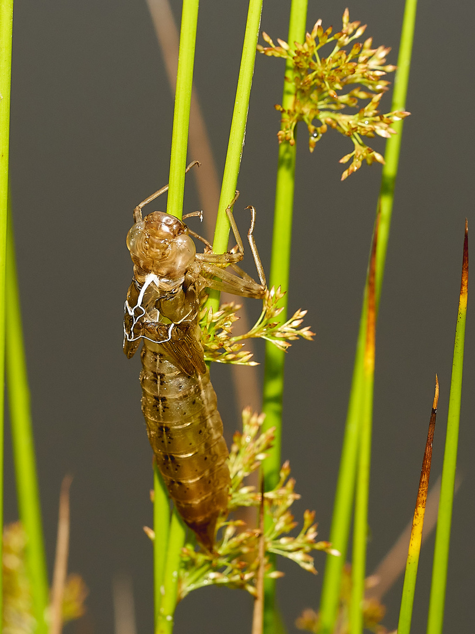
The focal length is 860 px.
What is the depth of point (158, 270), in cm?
10.5
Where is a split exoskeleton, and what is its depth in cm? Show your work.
Pixel: (183, 357)
Opposite edges: (187, 169), (206, 547)
Size in the image = √((206 − 187)² + (547 − 169)²) = 378 px
Physical size ≈ 4.7 cm
Distance from the camera = focal length × physical size / size in the image = 860 × 4.7 / 378 = 10.7 cm
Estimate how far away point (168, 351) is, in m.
0.105
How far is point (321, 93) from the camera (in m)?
0.101
